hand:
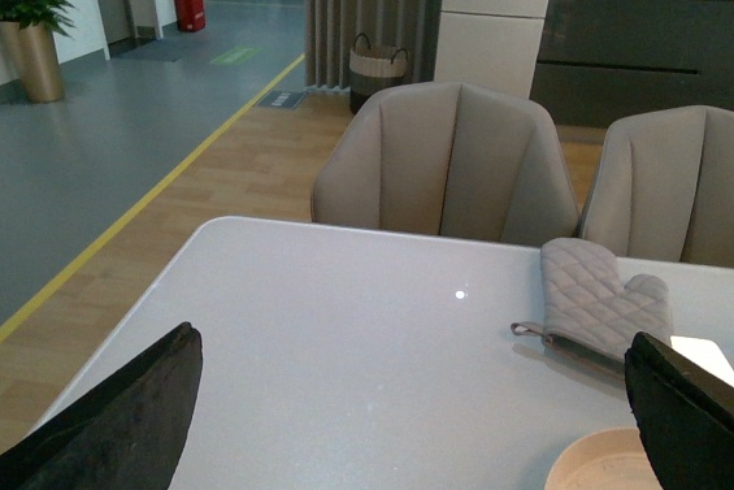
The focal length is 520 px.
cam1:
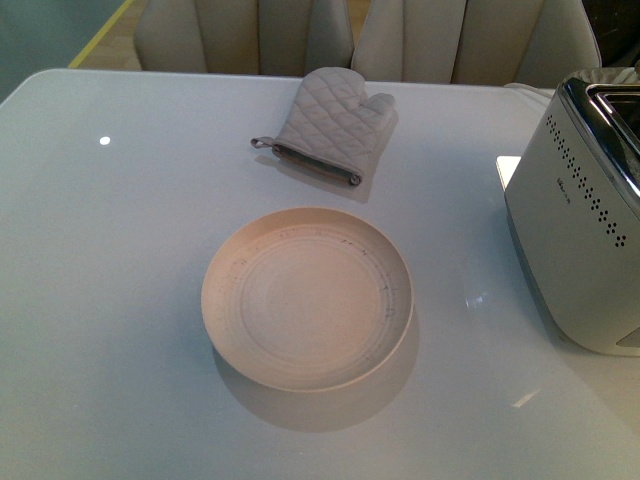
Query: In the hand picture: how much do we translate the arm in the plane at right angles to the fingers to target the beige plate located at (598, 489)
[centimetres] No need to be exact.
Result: 20cm right and 35cm down, roughly.
